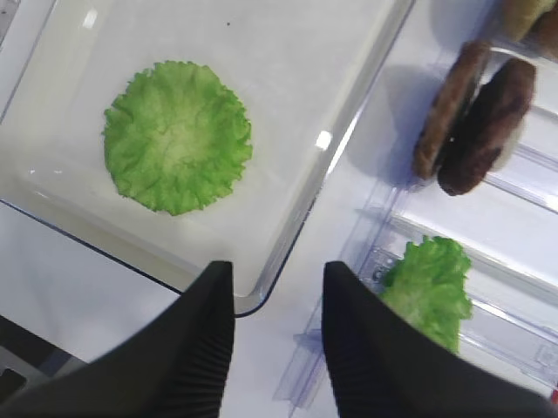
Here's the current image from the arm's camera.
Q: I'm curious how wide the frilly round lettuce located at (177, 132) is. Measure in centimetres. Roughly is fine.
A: About 11 centimetres
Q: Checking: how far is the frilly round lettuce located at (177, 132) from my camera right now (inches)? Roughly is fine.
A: About 13 inches
